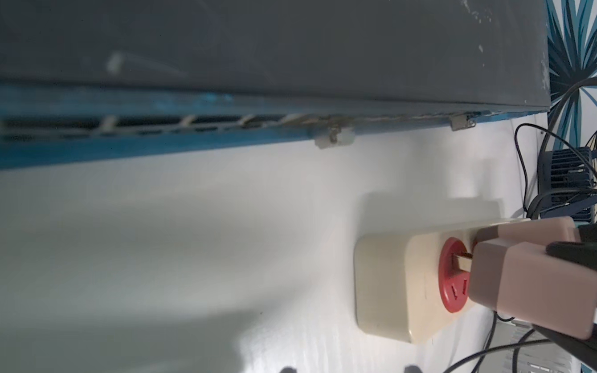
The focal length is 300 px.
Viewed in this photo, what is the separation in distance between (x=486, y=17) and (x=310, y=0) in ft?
0.469

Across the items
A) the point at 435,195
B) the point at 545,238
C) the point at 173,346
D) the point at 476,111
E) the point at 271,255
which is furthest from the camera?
the point at 435,195

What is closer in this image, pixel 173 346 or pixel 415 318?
pixel 173 346

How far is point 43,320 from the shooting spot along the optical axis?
0.246 feet

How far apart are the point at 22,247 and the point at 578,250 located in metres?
0.167

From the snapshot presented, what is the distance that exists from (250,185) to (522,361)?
26.7cm

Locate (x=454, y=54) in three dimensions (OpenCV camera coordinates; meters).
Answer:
(0.070, -0.055, 0.127)

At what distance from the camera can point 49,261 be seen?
0.251ft

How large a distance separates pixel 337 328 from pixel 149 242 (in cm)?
8.3

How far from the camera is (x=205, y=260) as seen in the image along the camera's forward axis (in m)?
0.097

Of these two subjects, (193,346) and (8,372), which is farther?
(193,346)

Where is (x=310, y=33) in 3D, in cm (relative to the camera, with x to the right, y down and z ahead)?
(0.4, -3.3, 7.3)

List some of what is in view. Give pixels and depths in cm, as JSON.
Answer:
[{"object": "red socket", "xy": [451, 282], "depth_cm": 13.8}, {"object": "pinkish plug block", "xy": [532, 286], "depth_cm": 10.3}]

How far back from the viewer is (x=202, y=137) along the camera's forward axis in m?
0.093

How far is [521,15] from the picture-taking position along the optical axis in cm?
21.4

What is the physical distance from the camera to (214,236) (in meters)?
0.100

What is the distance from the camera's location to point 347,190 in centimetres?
14.0

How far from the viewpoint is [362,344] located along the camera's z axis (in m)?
0.138
